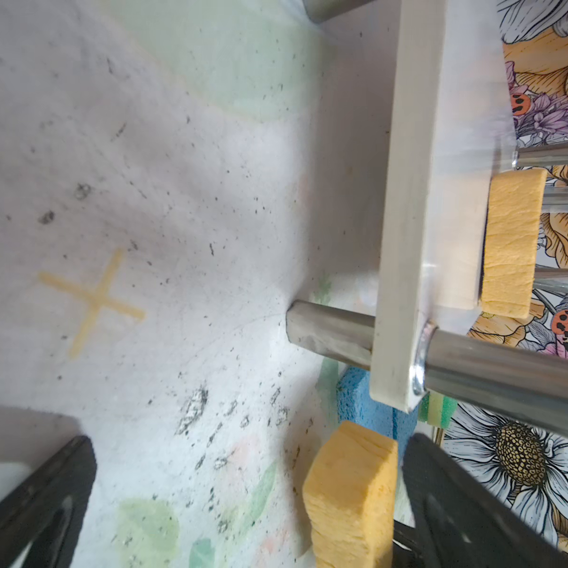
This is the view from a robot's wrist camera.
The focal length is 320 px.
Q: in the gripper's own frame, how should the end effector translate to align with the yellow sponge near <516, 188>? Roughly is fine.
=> Right: 8 in, up: 1 in.
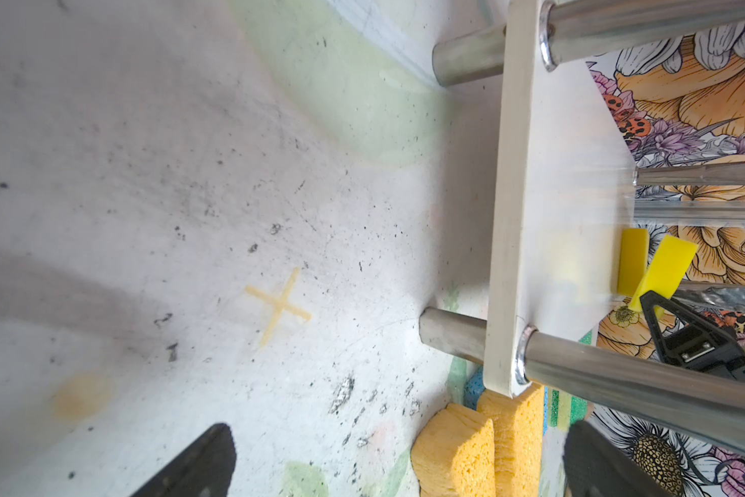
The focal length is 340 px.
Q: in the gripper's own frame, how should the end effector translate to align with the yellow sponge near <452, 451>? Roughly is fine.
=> Right: 1 in, down: 4 in.
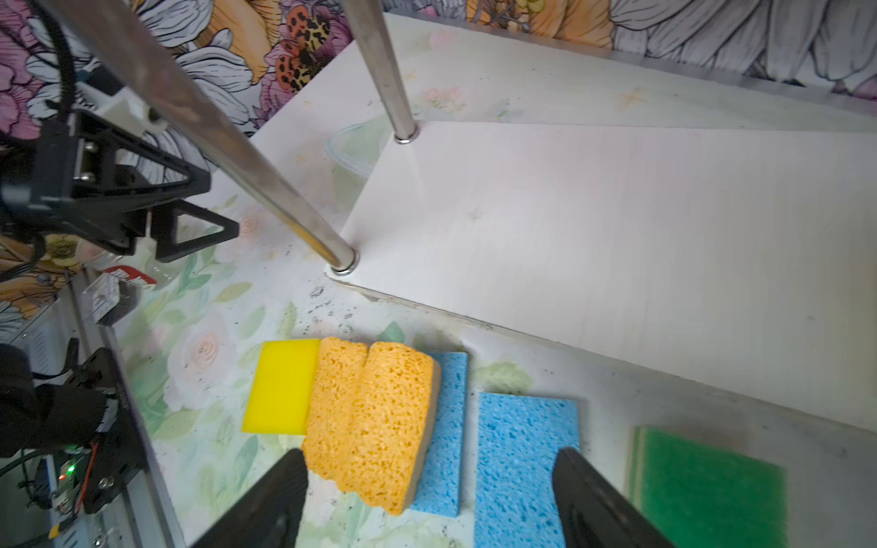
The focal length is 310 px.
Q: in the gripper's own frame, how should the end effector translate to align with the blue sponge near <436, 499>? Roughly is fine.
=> Right: 0 in, down: 6 in.
